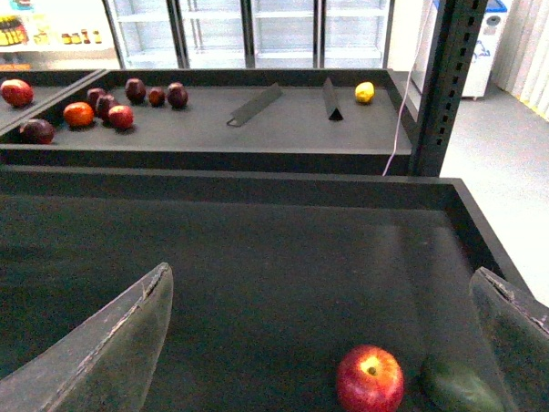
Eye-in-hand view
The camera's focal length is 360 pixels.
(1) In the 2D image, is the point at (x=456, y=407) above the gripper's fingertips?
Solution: no
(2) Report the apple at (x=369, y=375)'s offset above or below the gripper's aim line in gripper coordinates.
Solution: down: 12.8in
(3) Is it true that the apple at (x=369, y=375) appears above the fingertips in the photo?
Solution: no
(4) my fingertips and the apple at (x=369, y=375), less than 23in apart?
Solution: yes
